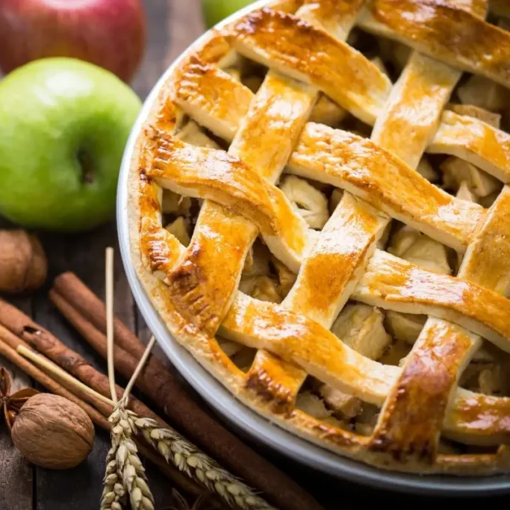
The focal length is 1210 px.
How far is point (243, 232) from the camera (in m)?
0.489
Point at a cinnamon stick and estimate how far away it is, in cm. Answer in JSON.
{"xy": [74, 399], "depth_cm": 54.0}
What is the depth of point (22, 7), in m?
0.599
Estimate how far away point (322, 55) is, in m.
0.518
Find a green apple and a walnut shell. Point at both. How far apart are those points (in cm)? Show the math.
Green apple: pixel (53, 144), depth ≈ 55.5 cm
Walnut shell: pixel (53, 432), depth ≈ 51.2 cm
Offset across the image ≈ 12.6 cm
Depth offset = 55.5 - 51.2 = 4.3 cm
Total distance = √(offset across the image² + depth offset²) = √(12.6² + 4.3²) = 13.3 cm
